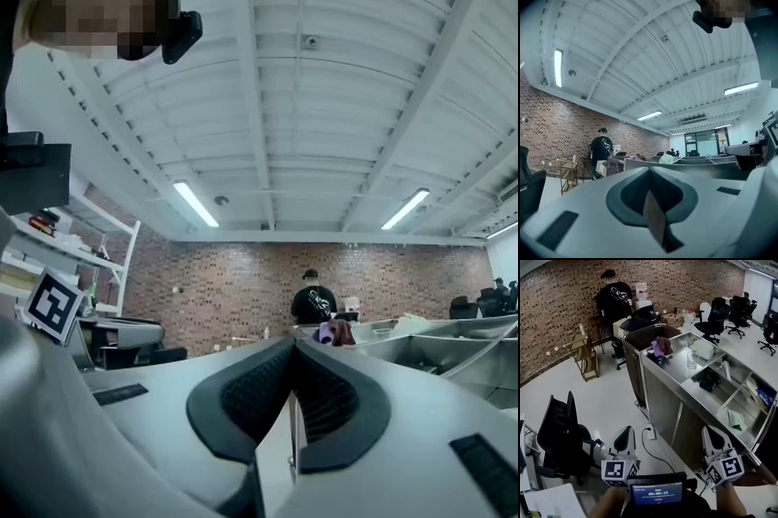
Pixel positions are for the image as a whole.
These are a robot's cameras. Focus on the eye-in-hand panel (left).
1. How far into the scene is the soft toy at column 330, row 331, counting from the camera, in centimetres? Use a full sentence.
The soft toy at column 330, row 331 appears at a camera distance of 55.8 cm.
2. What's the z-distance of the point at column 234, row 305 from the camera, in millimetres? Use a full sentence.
The point at column 234, row 305 is at a depth of 3635 mm.
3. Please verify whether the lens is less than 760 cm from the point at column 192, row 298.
Yes.
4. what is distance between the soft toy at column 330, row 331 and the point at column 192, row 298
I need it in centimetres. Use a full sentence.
The direct distance between the soft toy at column 330, row 331 and the point at column 192, row 298 works out to 377.6 cm.
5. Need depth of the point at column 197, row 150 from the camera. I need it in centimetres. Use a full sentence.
Along the camera's viewing axis, the point at column 197, row 150 is 212.4 cm out.
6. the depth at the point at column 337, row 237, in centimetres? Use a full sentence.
Relative to the camera, the point at column 337, row 237 sits at a depth of 357.6 cm.
